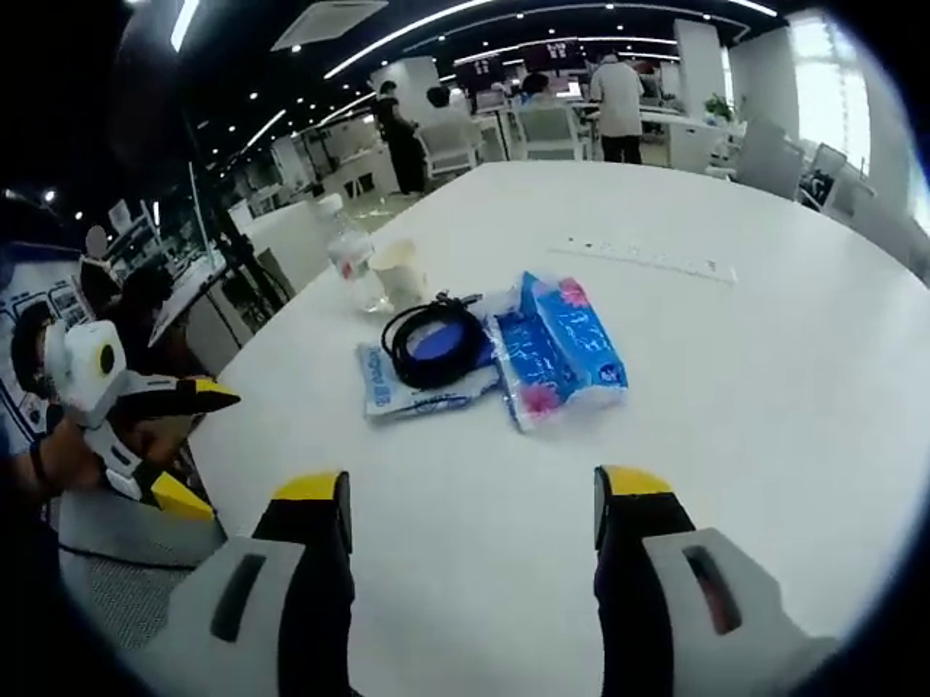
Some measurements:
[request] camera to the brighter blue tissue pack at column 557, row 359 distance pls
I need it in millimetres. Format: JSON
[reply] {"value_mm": 239}
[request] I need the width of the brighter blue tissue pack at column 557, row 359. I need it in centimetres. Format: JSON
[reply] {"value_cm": 10.3}
